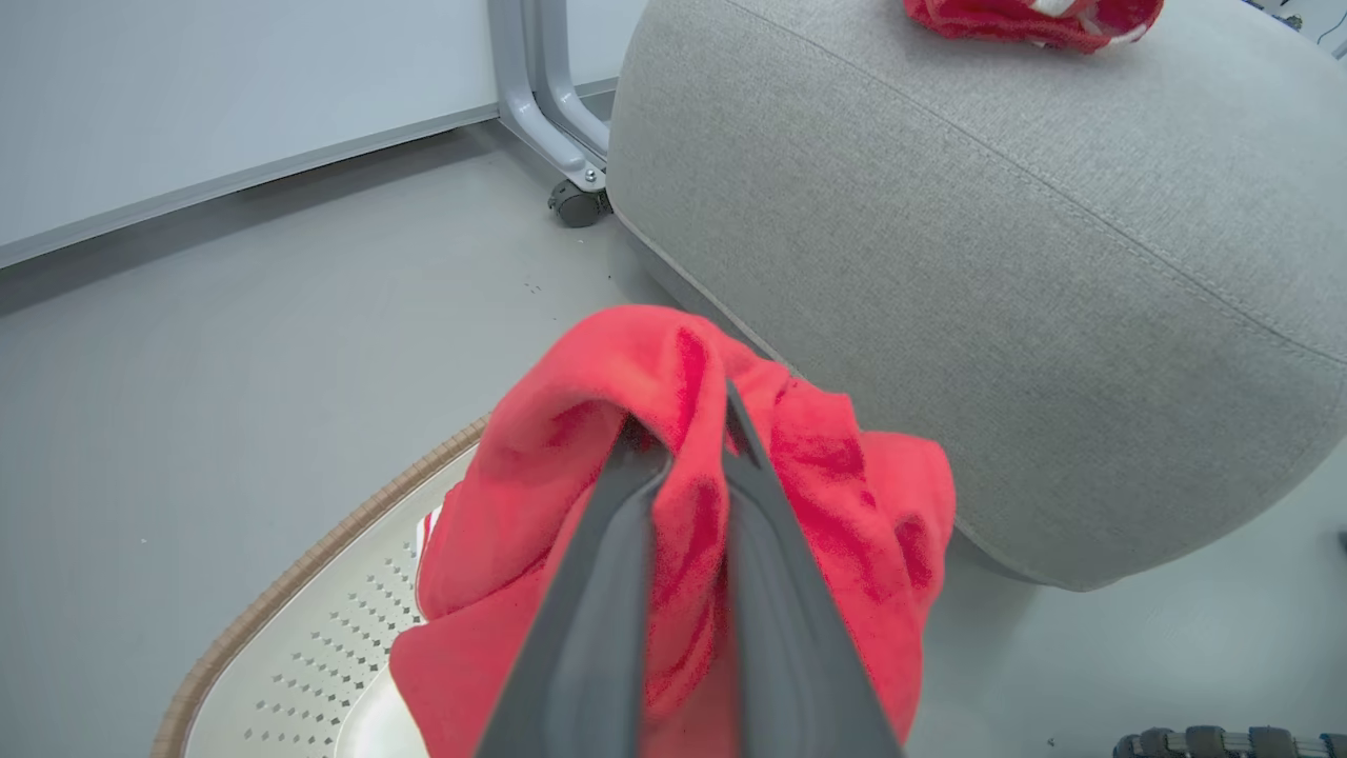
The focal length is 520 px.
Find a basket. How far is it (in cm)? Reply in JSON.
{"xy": [306, 654], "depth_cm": 27.0}
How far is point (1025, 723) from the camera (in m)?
0.41
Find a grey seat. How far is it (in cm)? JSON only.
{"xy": [1000, 264], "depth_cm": 28.5}
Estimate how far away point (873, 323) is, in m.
0.35
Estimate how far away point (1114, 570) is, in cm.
32.6
